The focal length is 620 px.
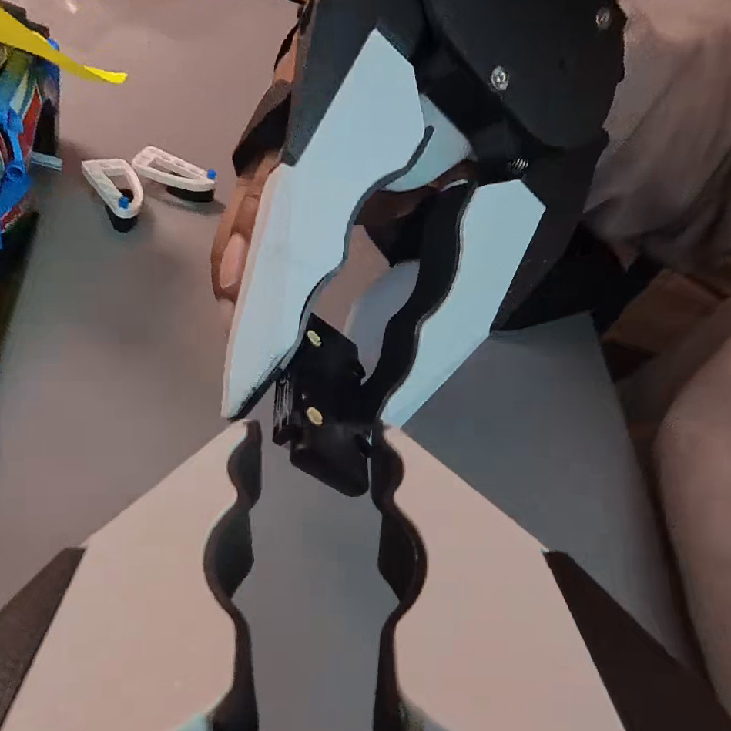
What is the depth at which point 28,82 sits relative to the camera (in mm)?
282

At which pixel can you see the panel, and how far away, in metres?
(327, 397), 0.164 metres

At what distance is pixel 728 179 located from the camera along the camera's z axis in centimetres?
38.2

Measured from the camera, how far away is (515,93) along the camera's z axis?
0.624 feet

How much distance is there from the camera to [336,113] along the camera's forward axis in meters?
0.167

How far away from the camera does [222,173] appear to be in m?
0.379

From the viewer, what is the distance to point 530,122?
0.635ft

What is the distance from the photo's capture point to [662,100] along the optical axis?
339mm
